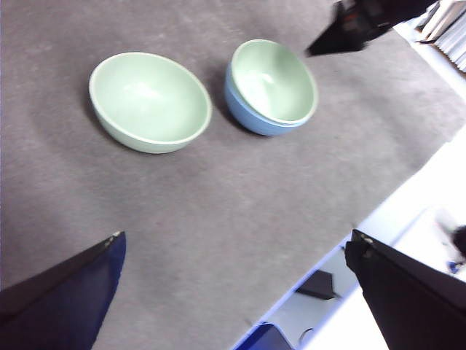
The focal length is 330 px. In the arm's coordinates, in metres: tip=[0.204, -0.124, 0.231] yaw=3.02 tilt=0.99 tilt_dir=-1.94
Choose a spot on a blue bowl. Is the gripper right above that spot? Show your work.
Blue bowl: at (253, 120)
Spot straight below the gripper: (152, 332)
Offset right in the image: about 0.095 m
Offset up in the image: about 0.265 m
Image right, in the arm's axes = (cos(yaw), sin(yaw)) = (cos(3.02), sin(3.02)) = (-0.993, 0.121)
Image up, in the arm's axes = (-sin(yaw), cos(yaw)) = (-0.121, -0.993)
Move = offset right * image right + offset up * image up = 0.095 * (-0.993, 0.121) + 0.265 * (-0.121, -0.993) = (-0.126, -0.252) m
New position = tip + move = (0.204, -0.124) + (-0.126, -0.252) = (0.078, -0.376) m
Distance to move = sqrt((-0.126)^2 + (-0.252)^2) = 0.282 m
Lined up (within 0.02 m)? 0.282 >= 0.02, so no
